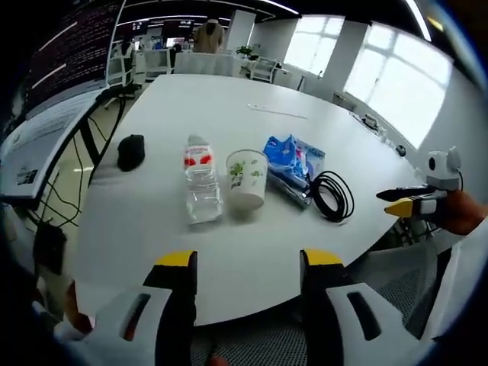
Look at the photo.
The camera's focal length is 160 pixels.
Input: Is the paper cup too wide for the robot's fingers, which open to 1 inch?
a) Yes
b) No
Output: a
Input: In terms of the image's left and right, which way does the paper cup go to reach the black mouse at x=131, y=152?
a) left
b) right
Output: a
